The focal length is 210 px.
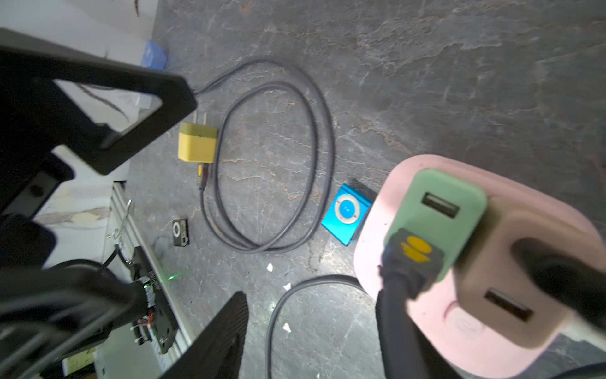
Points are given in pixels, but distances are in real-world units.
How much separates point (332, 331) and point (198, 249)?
0.769ft

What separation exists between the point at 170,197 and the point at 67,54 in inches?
13.21

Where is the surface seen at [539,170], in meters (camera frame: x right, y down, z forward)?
(0.129, -0.007, 0.118)

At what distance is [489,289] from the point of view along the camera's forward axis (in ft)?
0.237

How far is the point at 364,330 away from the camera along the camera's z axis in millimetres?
176

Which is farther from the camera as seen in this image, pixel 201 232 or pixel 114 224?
pixel 114 224

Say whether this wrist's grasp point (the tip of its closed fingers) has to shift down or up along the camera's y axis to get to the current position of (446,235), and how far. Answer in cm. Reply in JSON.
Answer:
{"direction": "up", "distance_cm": 3.4}

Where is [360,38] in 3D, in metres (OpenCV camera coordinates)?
(0.044, -0.112, 0.175)

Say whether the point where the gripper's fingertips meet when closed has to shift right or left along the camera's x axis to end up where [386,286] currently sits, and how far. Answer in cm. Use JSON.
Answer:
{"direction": "right", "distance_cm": 2.3}

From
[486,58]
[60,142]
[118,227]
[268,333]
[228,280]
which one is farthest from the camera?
[118,227]

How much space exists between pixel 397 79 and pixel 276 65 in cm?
12.9

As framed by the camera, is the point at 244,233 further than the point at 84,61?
Yes

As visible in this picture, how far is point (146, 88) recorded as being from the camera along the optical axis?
92 mm

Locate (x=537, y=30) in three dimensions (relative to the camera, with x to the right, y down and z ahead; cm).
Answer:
(12.7, -7.9, 11.7)

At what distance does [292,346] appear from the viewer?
22.1 cm

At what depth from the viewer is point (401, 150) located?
159mm

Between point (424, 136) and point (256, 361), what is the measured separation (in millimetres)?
287

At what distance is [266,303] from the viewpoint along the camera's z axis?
0.242 m

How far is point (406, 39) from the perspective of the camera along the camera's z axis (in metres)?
0.156

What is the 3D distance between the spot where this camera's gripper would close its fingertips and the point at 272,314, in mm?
167

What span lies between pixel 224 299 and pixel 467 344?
274 mm

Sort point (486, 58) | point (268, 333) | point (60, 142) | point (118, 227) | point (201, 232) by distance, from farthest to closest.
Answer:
1. point (118, 227)
2. point (201, 232)
3. point (268, 333)
4. point (486, 58)
5. point (60, 142)

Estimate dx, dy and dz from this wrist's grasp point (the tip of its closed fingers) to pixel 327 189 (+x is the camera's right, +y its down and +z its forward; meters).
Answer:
(0.018, -0.046, 0.098)

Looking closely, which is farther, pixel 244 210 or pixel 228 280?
pixel 228 280

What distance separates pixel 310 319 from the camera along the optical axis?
0.681ft

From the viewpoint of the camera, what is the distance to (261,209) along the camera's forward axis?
245 millimetres

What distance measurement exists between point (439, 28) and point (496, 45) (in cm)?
3.6
